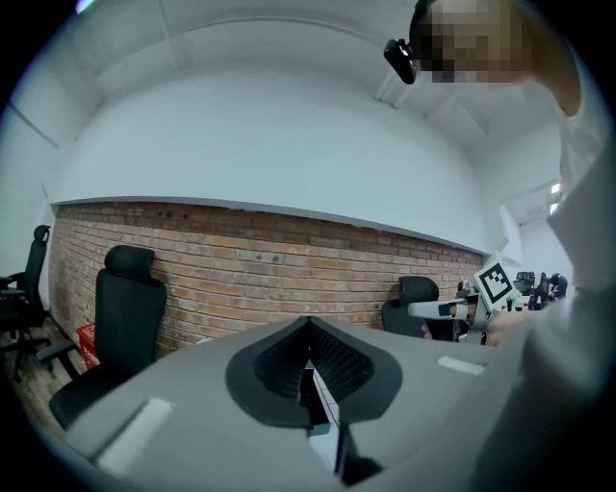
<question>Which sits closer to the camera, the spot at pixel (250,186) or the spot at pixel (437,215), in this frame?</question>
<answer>The spot at pixel (250,186)</answer>
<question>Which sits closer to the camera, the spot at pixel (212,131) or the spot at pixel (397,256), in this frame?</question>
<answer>The spot at pixel (212,131)</answer>
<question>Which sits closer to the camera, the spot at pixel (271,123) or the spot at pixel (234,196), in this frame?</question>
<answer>The spot at pixel (234,196)</answer>
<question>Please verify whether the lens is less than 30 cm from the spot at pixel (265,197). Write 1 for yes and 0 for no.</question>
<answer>0</answer>
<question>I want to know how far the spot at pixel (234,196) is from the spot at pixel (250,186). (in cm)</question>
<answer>Roughly 8.3 cm</answer>
